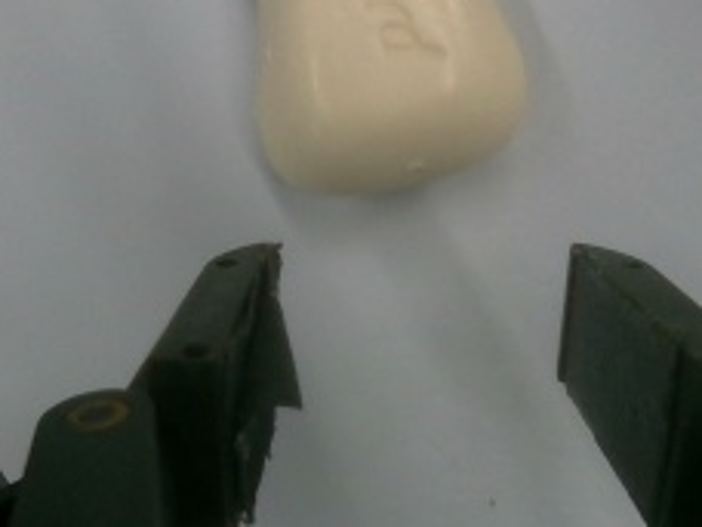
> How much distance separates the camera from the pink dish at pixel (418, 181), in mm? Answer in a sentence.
I don't see any pink dish in this image.
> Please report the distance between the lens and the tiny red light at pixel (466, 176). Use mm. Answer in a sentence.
I don't see a tiny red light.
